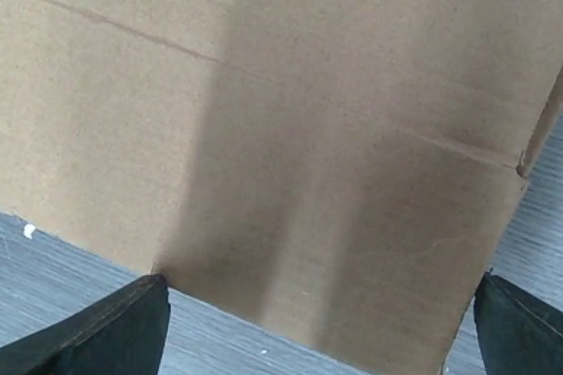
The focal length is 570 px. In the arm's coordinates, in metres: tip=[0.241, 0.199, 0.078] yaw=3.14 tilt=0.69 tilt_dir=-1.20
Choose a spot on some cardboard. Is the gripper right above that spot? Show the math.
Cardboard: pixel (275, 84)
Going straight down, the gripper lands at: (315, 283)
Offset right in the picture ≈ -0.005 m
Offset up in the picture ≈ 0.051 m
Picture right, in the arm's axes = (cos(yaw), sin(yaw)) = (cos(3.14), sin(3.14)) = (-1.000, 0.002)
Picture up, in the arm's axes = (-sin(yaw), cos(yaw)) = (-0.002, -1.000)
Move = offset right × picture right + offset up × picture up = -0.005 × (-1.000, 0.002) + 0.051 × (-0.002, -1.000) = (0.005, -0.051) m
New position = tip + move = (0.241, 0.199) + (0.005, -0.051) = (0.246, 0.148) m
Distance to move = √(0.005² + (-0.051)²) = 0.051 m
Lined up (within 0.02 m)? 0.051 ≥ 0.02, so no
